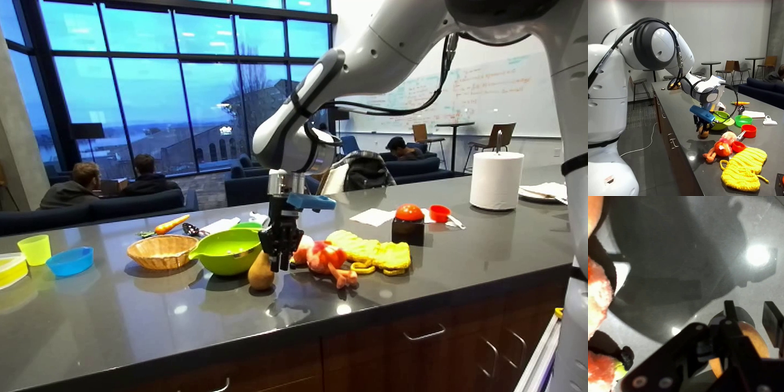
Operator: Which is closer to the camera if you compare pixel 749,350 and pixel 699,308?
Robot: pixel 749,350
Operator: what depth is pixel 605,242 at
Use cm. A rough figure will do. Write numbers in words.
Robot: nineteen centimetres
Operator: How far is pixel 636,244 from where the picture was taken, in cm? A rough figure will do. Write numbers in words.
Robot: twenty centimetres
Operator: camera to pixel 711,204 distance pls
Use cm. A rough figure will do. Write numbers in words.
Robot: twenty centimetres
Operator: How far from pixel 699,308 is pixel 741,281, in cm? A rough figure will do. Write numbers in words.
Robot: six centimetres
